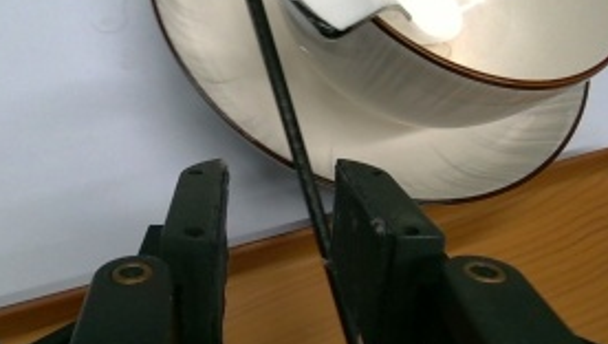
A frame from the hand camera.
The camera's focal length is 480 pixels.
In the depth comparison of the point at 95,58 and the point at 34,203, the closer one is the point at 34,203.
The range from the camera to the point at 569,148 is 236 millimeters.
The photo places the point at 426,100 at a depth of 142 millimeters.
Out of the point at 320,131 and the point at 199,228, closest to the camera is the point at 199,228.
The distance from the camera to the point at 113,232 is 153 millimeters.
